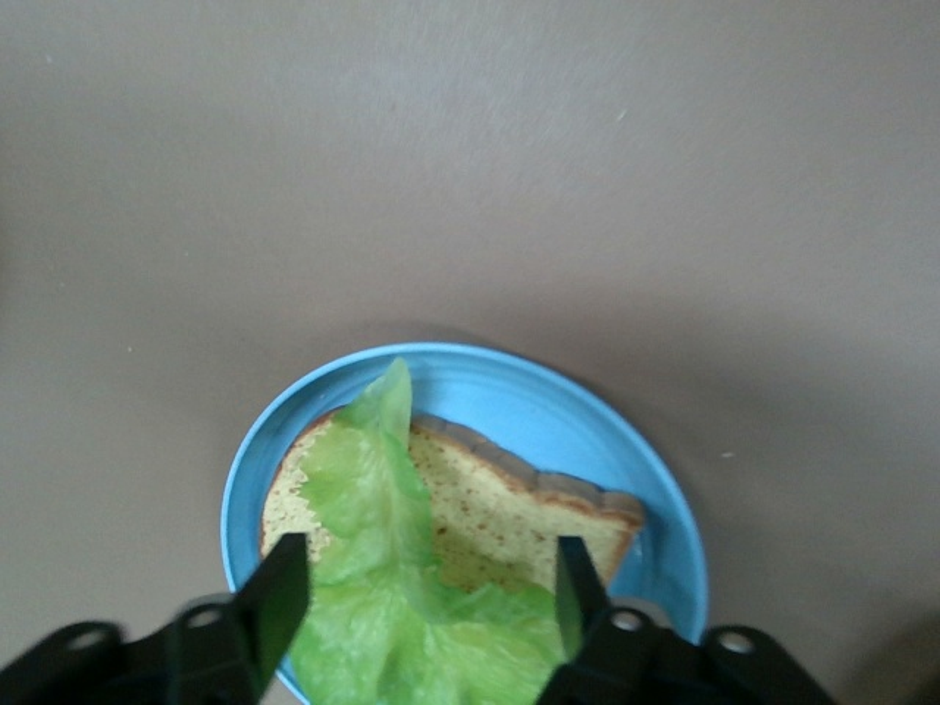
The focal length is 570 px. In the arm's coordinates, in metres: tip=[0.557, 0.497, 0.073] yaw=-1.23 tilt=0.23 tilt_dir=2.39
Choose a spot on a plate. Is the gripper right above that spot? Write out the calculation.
Plate: at (588, 419)
Where the gripper would land: (473, 481)
Offset right in the picture ≈ 0.042 m
Offset up in the picture ≈ 0.025 m
Picture right, in the arm's axes = (cos(yaw), sin(yaw)) = (cos(-1.23), sin(-1.23)) = (0.334, -0.942)
Picture up, in the arm's axes = (-sin(yaw), cos(yaw)) = (0.942, 0.334)
Move = offset right × picture right + offset up × picture up = 0.042 × (0.334, -0.942) + 0.025 × (0.942, 0.334) = (0.038, -0.031) m
Target = tip + move = (0.557, 0.497) + (0.038, -0.031) = (0.595, 0.466) m
Distance to move = √(0.038² + (-0.031)²) = 0.049 m
Lined up (within 0.02 m)? 0.049 ≥ 0.02, so no
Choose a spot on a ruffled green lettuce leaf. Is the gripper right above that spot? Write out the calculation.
Ruffled green lettuce leaf: at (375, 589)
Where the gripper would land: (473, 481)
Offset right in the picture ≈ -0.036 m
Offset up in the picture ≈ -0.041 m
Picture right, in the arm's axes = (cos(yaw), sin(yaw)) = (cos(-1.23), sin(-1.23)) = (0.334, -0.942)
Picture up, in the arm's axes = (-sin(yaw), cos(yaw)) = (0.942, 0.334)
Move = offset right × picture right + offset up × picture up = -0.036 × (0.334, -0.942) + (-0.041) × (0.942, 0.334) = (-0.051, 0.020) m
Target = tip + move = (0.557, 0.497) + (-0.051, 0.020) = (0.506, 0.517) m
Distance to move = √((-0.051)² + 0.020²) = 0.055 m
Lined up (within 0.02 m)? 0.055 ≥ 0.02, so no
